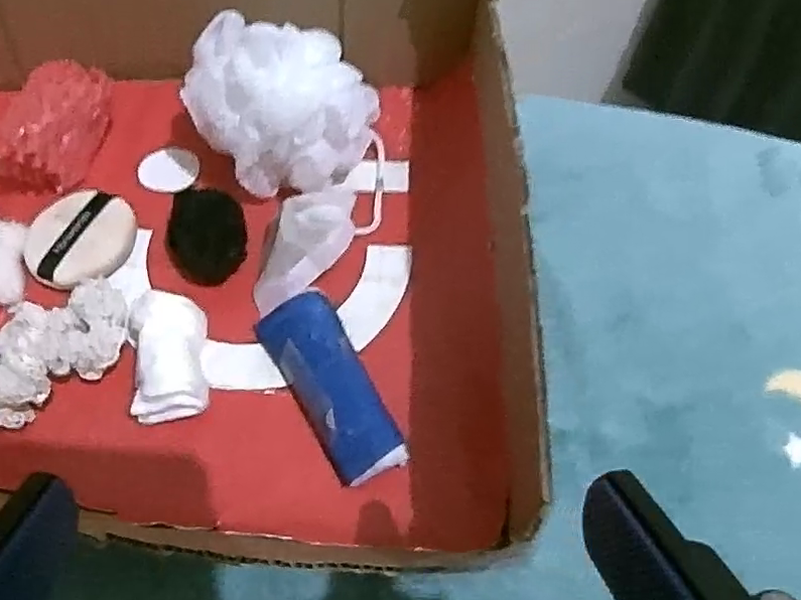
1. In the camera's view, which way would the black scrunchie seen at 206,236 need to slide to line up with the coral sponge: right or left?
Left
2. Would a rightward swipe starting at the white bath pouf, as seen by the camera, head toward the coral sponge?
No
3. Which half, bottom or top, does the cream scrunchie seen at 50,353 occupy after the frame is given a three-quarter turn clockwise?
Bottom
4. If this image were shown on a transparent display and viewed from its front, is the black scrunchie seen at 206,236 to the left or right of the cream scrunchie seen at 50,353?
Right
